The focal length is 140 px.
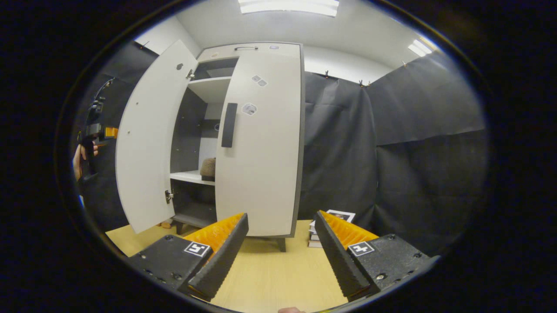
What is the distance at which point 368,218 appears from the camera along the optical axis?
37.90 inches

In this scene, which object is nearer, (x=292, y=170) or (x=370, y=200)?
(x=292, y=170)

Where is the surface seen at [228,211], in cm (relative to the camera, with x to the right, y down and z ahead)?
(-16.6, 19.3, 40.6)

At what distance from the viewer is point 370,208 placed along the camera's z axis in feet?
3.162

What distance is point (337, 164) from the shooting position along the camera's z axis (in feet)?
3.254

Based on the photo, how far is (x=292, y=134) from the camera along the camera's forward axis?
17.25 inches

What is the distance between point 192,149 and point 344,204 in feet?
3.781

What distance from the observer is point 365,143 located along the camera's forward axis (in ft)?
3.186

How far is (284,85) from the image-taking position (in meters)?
0.433

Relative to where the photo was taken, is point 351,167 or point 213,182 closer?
point 213,182

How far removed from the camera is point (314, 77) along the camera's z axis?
39.03 inches

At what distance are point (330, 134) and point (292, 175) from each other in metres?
0.710

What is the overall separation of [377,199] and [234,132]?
1.221 meters

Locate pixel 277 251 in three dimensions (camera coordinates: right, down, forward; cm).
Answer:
(-0.8, 40.7, 43.6)

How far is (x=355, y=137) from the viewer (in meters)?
0.996

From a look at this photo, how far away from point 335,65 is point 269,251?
1.738m

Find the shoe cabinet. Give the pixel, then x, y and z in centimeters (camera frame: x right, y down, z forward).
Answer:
(261, 143), at (-5.6, -5.6, 42.2)
